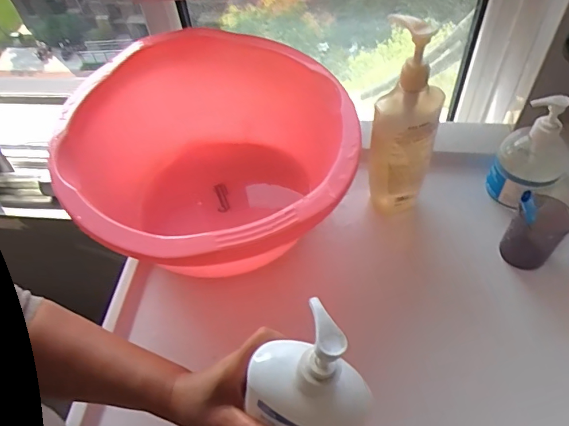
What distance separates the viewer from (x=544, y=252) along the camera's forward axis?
58.1cm

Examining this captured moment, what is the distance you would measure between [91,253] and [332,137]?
76.5cm

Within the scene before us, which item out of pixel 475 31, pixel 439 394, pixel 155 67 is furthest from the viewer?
pixel 475 31

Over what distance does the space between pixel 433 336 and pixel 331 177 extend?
28.4 cm

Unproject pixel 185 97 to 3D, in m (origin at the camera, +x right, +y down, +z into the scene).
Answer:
(-0.148, -0.174, 0.681)

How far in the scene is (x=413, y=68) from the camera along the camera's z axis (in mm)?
489

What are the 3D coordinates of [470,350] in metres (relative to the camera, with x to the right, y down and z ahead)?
(0.242, 0.179, 0.593)

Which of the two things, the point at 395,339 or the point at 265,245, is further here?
the point at 395,339

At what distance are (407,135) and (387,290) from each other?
23.5 centimetres

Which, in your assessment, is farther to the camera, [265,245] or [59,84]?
[59,84]

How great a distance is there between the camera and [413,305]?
639 mm

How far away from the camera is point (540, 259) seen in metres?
0.585

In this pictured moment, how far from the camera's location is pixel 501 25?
747 mm

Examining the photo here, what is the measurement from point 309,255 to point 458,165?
26.5 cm

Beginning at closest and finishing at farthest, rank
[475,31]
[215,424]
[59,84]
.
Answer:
[215,424]
[475,31]
[59,84]

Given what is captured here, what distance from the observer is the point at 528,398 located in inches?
21.21

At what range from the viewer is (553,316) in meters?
0.562

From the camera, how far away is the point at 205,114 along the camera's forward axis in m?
0.699

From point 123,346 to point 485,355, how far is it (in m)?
0.440

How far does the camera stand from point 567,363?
534 millimetres

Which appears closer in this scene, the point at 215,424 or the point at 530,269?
the point at 215,424

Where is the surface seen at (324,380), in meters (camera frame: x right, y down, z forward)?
(0.027, 0.113, 0.307)

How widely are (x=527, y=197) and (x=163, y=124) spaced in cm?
49.8
